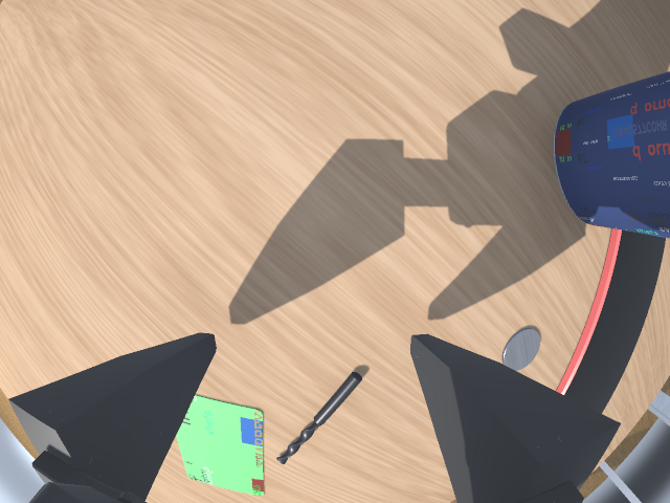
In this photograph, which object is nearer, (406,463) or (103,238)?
(103,238)

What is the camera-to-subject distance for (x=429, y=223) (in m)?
0.11

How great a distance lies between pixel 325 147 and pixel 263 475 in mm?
182

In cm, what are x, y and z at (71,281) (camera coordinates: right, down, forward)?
(-14.7, 1.7, 11.3)

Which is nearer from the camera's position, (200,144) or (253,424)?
(200,144)

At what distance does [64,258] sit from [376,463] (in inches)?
8.36

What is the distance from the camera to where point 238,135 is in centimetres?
10.4

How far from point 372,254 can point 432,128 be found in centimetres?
5.7

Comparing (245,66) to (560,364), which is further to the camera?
(560,364)

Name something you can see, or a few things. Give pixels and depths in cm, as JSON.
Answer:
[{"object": "phone", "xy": [613, 319], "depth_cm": 11.3}, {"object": "coin", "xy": [521, 349], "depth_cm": 12.0}, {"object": "card", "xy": [223, 444], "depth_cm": 12.9}]

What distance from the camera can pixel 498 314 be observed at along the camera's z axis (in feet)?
0.39

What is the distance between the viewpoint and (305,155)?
106mm

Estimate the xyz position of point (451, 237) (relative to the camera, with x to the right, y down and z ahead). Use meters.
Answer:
(0.048, -0.006, 0.112)

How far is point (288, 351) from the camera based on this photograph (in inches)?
4.69

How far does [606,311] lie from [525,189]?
9.6 cm

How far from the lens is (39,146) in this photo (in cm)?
9.9

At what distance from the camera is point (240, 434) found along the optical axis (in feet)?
0.42

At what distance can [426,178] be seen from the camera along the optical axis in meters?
0.11
